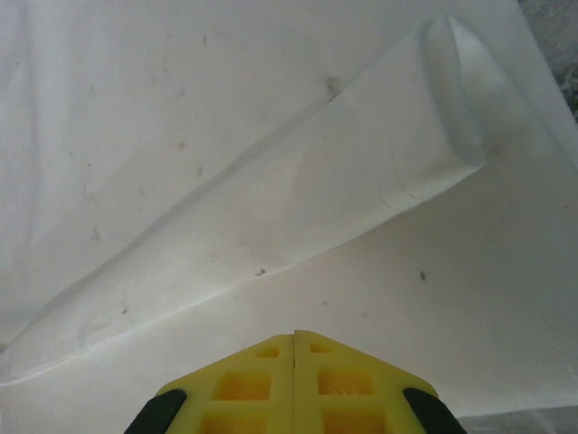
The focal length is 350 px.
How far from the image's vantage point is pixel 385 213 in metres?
0.108

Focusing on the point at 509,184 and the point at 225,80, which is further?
the point at 225,80

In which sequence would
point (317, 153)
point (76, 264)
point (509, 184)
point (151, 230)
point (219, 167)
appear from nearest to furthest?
1. point (509, 184)
2. point (317, 153)
3. point (219, 167)
4. point (151, 230)
5. point (76, 264)

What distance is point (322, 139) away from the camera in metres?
0.115

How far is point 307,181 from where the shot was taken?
12.0cm

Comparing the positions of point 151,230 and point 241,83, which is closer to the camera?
point 241,83

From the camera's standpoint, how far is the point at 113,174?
0.177 m

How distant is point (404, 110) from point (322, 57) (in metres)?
0.033

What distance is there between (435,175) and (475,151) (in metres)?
0.011

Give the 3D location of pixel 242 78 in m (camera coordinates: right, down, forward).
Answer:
(-0.017, -0.050, 0.126)

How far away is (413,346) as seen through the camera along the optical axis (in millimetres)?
119

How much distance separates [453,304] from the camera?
108 mm

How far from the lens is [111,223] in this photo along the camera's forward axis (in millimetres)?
188

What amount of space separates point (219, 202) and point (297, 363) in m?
0.086

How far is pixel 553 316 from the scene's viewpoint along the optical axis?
0.096 meters

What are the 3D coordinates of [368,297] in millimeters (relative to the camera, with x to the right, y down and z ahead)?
(27, 28, 123)

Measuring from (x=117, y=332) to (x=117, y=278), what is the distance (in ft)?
0.121
